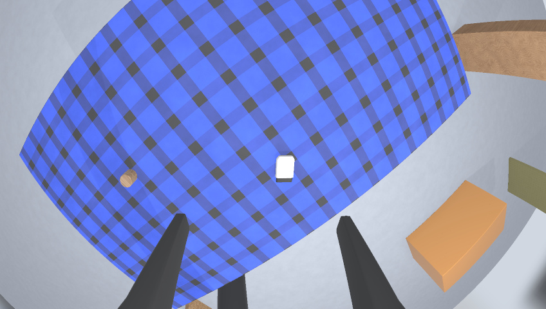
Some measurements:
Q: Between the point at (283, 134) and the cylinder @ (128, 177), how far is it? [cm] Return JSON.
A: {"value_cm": 28.2}
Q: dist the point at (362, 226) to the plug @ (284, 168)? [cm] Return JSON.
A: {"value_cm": 120.7}
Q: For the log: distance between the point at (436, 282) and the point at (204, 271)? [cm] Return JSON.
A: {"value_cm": 175.9}
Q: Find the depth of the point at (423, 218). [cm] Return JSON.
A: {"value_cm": 148.0}
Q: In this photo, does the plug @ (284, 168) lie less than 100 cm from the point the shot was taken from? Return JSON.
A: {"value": true}
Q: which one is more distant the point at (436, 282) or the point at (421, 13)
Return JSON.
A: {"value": "point at (436, 282)"}
